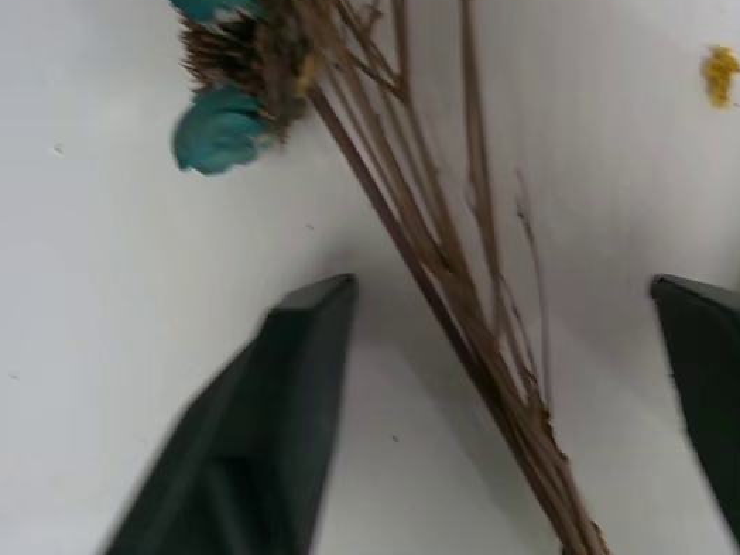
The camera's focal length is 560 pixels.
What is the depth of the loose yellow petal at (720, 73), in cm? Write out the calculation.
Physical span ~ 1.3 cm
Endpoints: (710, 100), (730, 51)
Span in the image = sqrt((730 - 710)**2 + (100 - 51)**2) = 53 px
Distance from the camera = focal length * physical span / span in the image = 560 * 1.3 / 53 = 13.7 cm
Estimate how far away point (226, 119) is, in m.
0.10
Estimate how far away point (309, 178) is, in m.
0.11
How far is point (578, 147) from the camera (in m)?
0.13
